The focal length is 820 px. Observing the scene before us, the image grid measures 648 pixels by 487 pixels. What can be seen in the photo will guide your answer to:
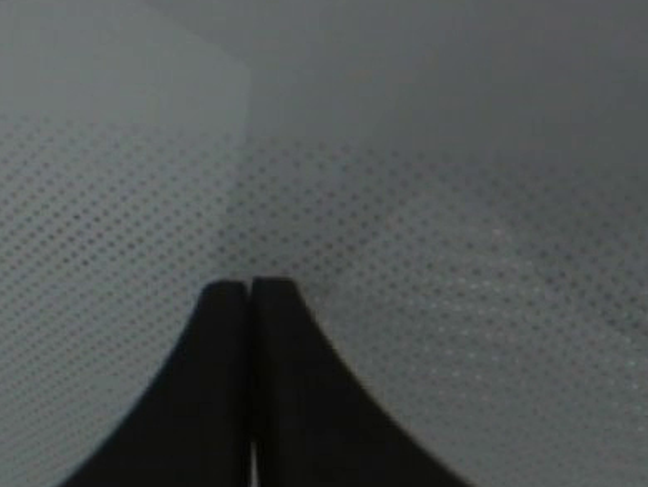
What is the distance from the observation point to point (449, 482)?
74 millimetres

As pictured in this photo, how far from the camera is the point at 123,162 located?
0.129 meters

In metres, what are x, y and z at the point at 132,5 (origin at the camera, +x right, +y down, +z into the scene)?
(-0.029, -0.035, 0.118)

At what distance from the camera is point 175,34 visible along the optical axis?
118 millimetres

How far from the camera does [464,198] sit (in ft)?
0.399

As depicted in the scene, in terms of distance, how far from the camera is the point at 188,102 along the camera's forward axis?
0.123 m

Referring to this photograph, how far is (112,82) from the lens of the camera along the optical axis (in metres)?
0.124

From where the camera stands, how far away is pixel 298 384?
0.297 feet

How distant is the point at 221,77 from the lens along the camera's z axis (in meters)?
0.120

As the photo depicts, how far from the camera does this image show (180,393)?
0.089 m

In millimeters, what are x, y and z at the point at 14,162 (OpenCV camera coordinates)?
(-52, -13, 133)

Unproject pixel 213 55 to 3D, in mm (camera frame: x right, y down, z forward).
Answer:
(-16, -28, 119)
